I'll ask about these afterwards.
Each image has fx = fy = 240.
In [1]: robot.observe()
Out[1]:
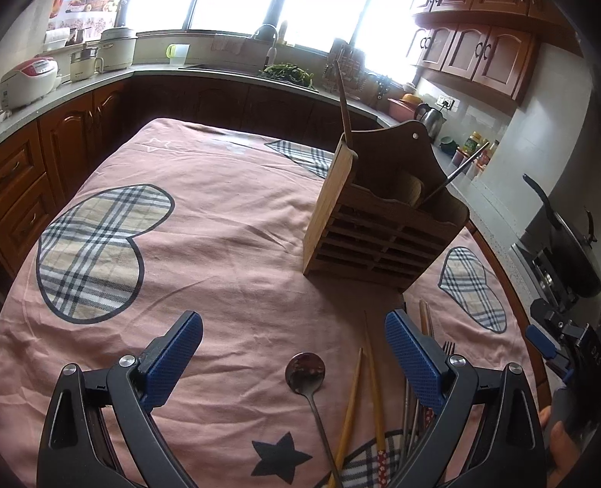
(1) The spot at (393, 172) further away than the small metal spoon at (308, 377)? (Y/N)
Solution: Y
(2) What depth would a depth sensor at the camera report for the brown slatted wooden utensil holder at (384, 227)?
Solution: 21.0 centimeters
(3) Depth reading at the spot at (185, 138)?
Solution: 39.4 centimeters
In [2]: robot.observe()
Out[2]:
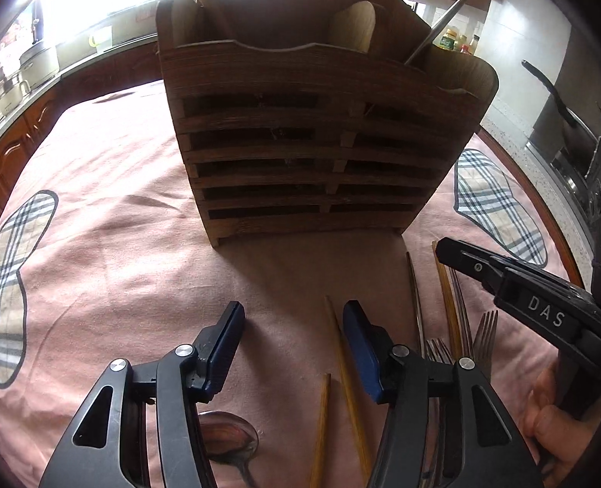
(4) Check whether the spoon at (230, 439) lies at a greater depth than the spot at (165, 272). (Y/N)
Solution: N
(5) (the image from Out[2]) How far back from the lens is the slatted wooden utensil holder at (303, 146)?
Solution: 9.3 centimeters
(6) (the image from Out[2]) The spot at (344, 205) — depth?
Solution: 13.2 centimeters
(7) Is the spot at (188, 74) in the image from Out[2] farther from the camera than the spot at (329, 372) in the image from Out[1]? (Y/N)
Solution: N
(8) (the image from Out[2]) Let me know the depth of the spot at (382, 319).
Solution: 12.9 centimeters
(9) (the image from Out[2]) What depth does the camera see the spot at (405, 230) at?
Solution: 17.1 centimeters
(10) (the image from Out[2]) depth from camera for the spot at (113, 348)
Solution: 9.1 centimeters
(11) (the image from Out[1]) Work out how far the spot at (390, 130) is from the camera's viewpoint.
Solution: 20.6 centimeters
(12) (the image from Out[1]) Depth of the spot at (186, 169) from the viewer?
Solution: 32.1 centimeters
